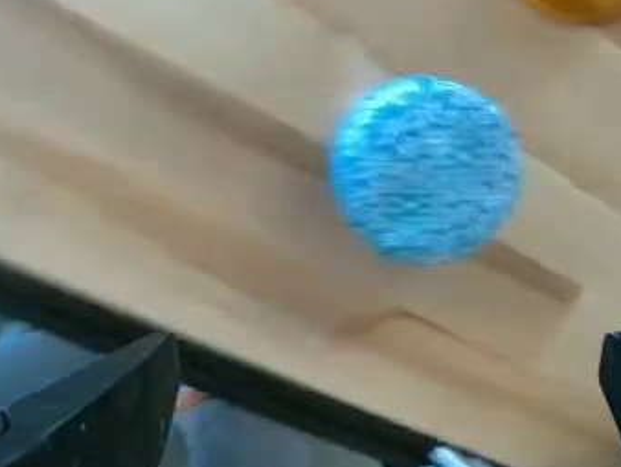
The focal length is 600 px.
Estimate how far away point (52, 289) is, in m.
0.232
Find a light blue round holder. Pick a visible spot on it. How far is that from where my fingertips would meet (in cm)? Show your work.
Where the fingertips would meet: at (404, 352), depth ≈ 10.9 cm
Light blue round holder: at (425, 168), depth ≈ 18.9 cm
Ahead = object depth − fingertip depth = 18.9 − 10.9 = 8.0 cm
Right of the fingertips ≈ 1.4 cm
Down from the fingertips ≈ -4.5 cm
Distance = √(ahead² + right² + down²) = √(8.0² + 1.4² + (-4.5)²) = 9.3 cm
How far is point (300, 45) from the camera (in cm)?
21.5
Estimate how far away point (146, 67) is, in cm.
21.0
